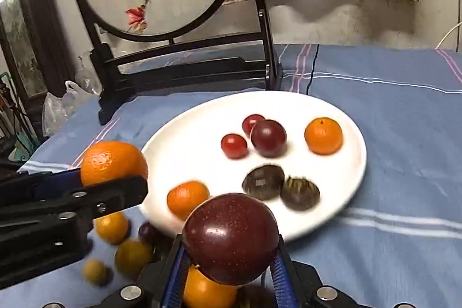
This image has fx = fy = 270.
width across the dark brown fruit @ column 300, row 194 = 3.6 cm
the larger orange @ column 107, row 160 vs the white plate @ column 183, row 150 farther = the white plate
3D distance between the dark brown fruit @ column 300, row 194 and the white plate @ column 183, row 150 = 17.6 cm
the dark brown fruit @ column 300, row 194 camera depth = 23.7 cm
